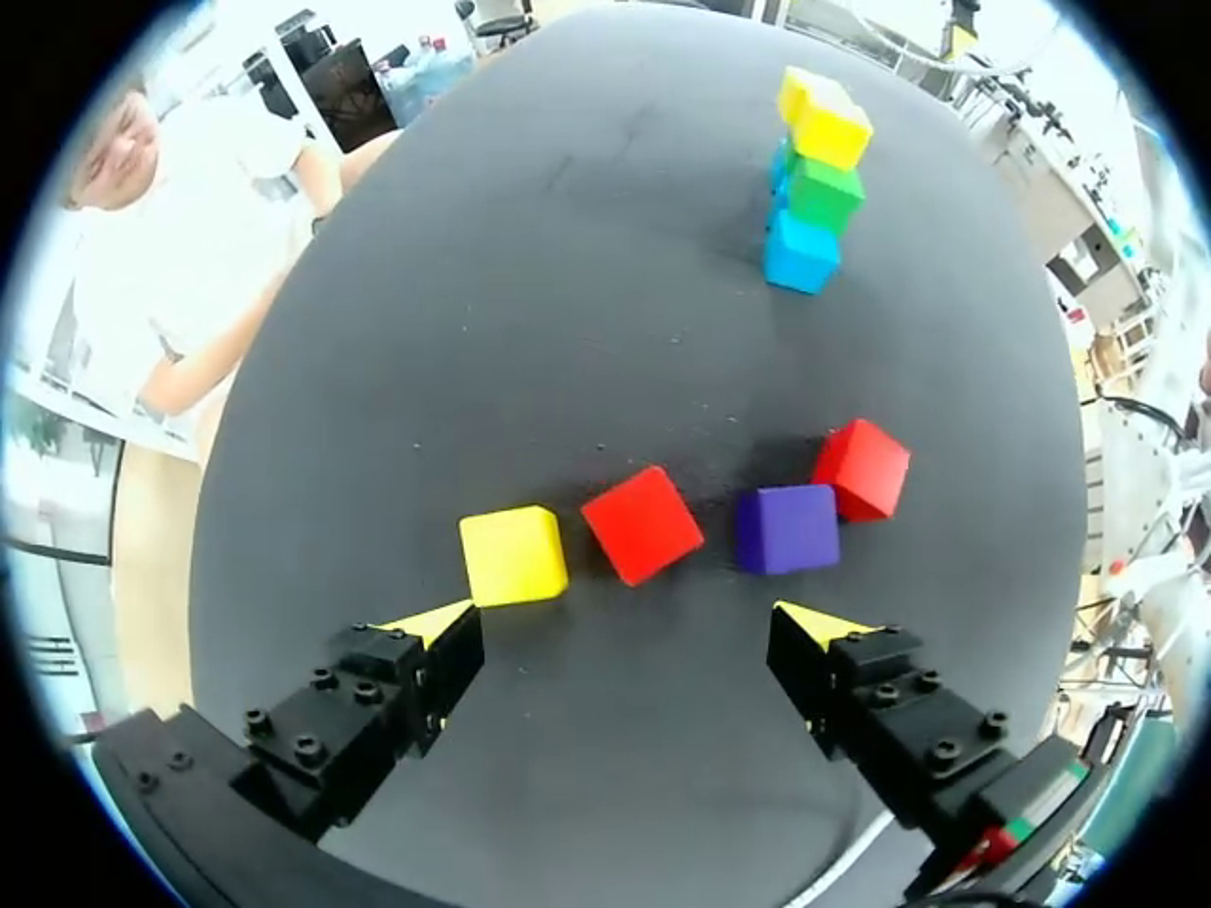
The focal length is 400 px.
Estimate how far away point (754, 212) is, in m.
0.20
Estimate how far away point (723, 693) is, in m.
0.14
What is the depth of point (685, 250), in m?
0.19
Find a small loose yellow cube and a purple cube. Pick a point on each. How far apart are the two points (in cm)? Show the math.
Small loose yellow cube: at (513, 557), depth ~ 12.4 cm
Purple cube: at (789, 532), depth ~ 12.8 cm
Gap in the image plane ~ 9.3 cm
Depth gap = 12.8 - 12.4 = 0.4 cm
Distance = sqrt(gap in the image plane**2 + depth gap**2) = sqrt(9.3**2 + 0.4**2) = 9.3 cm
